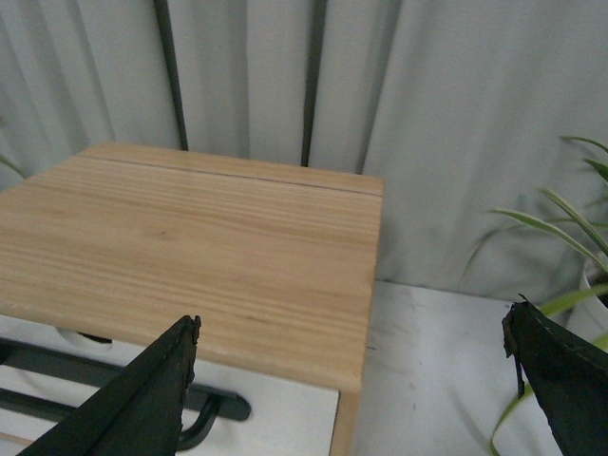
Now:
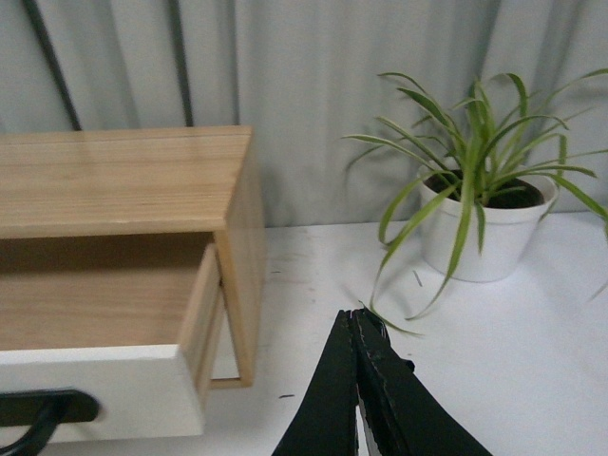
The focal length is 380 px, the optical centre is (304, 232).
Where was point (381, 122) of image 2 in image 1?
[545, 195]
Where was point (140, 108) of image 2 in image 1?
[254, 135]
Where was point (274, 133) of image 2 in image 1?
[402, 184]
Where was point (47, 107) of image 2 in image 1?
[156, 118]
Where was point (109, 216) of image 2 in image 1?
[206, 334]
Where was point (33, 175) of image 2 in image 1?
[127, 221]
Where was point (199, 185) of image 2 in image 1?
[324, 294]
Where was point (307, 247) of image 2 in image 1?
[410, 319]
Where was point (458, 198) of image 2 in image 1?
out of view
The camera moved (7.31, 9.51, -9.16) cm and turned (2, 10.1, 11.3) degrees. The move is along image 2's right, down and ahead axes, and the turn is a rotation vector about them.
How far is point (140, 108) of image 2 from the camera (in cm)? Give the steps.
Match in image 1: (254, 135)
Lens distortion: small
Corrected for the turn = (254, 135) rotated by (-2, -10.1, -11.3) degrees = (167, 164)
Shift in y = 164 − 108 = 56 px
Pixels from centre = 164 − 232 = -68 px
Depth = (focal length × move down − pixels from centre × move ahead) ÷ shift = (380 × 9.51 − (-68) × (-9.16)) ÷ 56 = (3613.8 − 622.88) ÷ 56 = 2990.92 ÷ 56 = 53.4 cm
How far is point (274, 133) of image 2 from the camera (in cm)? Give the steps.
Match in image 1: (402, 184)
Lens distortion: small
Corrected for the turn = (402, 184) rotated by (-2, -10.1, -11.3) degrees = (324, 187)
Shift in y = 187 − 133 = 54 px
Pixels from centre = 187 − 232 = -45 px
Depth = (focal length × move down − pixels from centre × move ahead) ÷ shift = (380 × 9.51 − (-45) × (-9.16)) ÷ 54 = (3613.8 − 412.2) ÷ 54 = 3201.6 ÷ 54 = 59.3 cm
